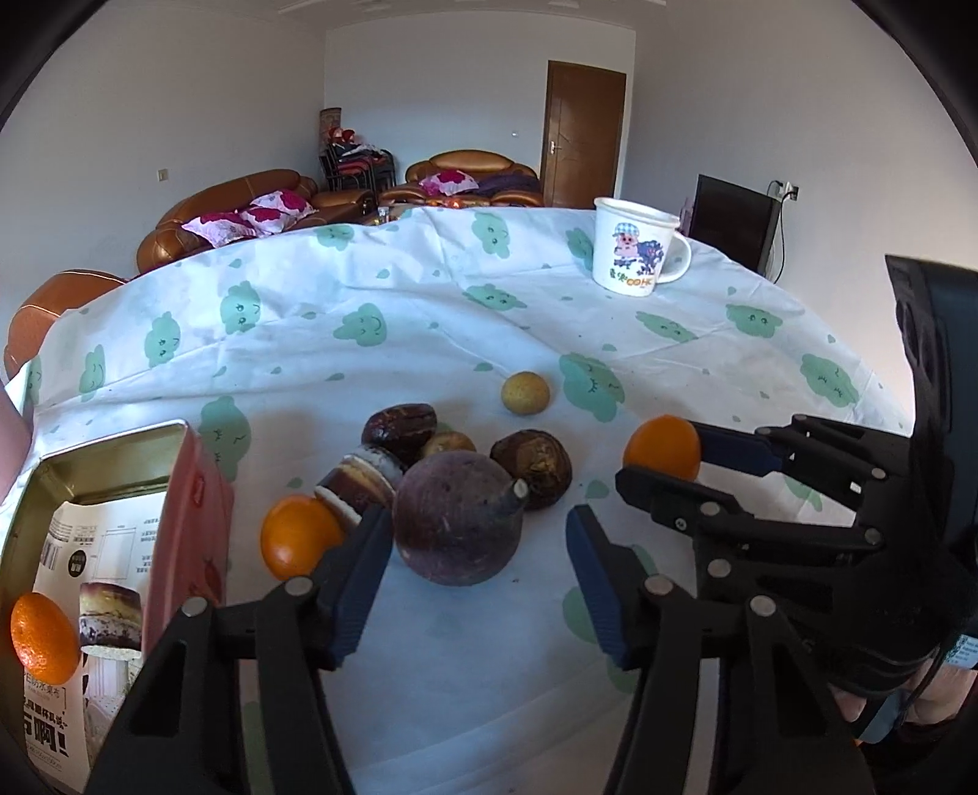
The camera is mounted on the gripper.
Question: If the orange fruit near <300, 528> were knocked straight sideways toward the farther of the photo's left and right edges, which edge would it head for, left or right?
Answer: right

Question: Where, left or right, would the cloth near <280, 340> be in a left-right mirrored copy of the picture?
Answer: right

